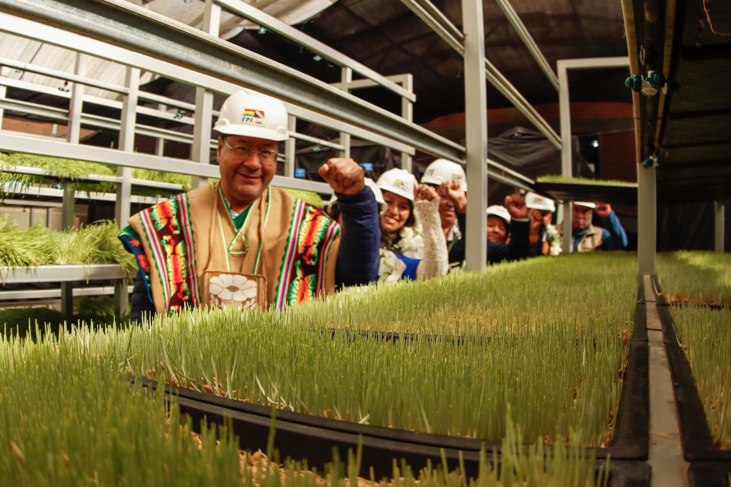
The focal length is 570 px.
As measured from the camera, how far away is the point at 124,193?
5.83ft

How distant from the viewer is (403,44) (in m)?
5.89

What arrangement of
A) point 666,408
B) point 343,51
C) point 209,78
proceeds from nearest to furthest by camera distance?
point 666,408 < point 209,78 < point 343,51

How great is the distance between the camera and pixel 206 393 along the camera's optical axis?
17.8 inches

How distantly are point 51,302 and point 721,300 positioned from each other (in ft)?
7.22

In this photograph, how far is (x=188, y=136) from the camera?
134 inches

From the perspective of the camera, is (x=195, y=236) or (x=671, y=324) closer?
(x=671, y=324)

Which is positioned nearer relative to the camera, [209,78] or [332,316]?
[332,316]

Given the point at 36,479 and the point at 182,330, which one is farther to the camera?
the point at 182,330

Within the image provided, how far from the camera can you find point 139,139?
690 cm

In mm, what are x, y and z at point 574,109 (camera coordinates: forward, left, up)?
(7237, -2640, 1706)

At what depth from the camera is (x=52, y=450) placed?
1.05ft

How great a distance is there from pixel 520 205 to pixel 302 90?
93.8 inches

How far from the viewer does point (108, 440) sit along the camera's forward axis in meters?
0.31

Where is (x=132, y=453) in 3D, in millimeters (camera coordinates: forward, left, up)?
(306, 126, -113)

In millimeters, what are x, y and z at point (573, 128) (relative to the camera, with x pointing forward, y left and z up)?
(7255, -2622, 1470)

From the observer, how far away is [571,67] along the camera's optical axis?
429cm

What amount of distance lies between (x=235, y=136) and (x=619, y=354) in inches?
38.2

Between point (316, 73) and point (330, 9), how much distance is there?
86 centimetres

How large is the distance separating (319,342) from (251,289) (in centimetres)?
81

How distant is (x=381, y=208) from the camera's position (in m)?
2.46

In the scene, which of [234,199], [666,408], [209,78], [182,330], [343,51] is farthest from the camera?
[343,51]

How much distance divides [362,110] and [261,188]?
1.00 feet
